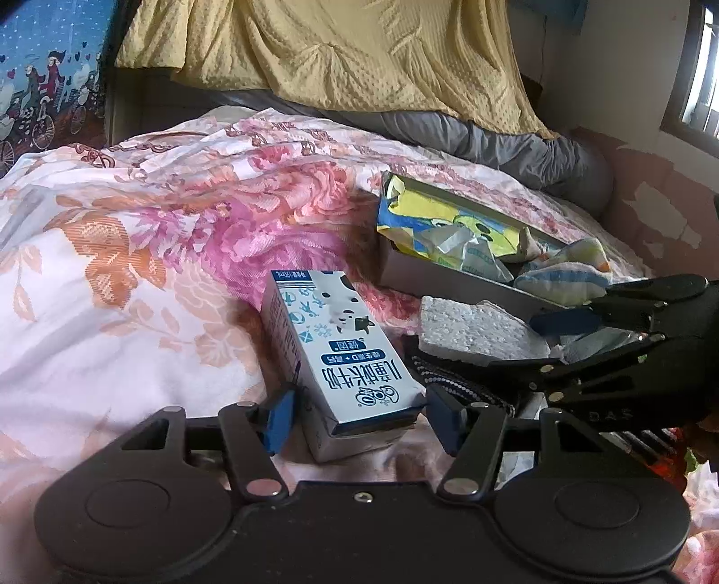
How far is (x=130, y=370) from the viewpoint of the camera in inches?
3.83

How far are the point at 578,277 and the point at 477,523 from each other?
1.002 feet

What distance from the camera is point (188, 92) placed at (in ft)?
2.756

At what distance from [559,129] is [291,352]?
1.901m

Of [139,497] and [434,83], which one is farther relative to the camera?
[434,83]

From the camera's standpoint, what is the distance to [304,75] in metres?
0.836

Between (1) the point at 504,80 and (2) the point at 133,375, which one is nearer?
(2) the point at 133,375

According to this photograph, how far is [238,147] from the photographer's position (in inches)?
17.34

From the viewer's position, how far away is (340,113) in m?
0.911

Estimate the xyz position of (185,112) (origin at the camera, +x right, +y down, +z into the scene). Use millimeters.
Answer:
(-622, -685, 896)

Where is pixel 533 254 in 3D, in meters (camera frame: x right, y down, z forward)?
(0.185, -0.061, 0.333)

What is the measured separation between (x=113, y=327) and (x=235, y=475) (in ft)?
0.295

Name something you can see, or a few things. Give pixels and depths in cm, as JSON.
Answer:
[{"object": "milk carton", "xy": [332, 354], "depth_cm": 16.8}, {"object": "floral bedspread", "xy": [112, 215], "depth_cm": 13.4}]

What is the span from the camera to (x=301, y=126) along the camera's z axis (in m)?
0.681

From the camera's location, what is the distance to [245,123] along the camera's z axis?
56.6cm

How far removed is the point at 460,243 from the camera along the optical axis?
0.311 meters

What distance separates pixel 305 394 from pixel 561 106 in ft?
6.501

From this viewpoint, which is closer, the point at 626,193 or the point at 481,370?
the point at 481,370
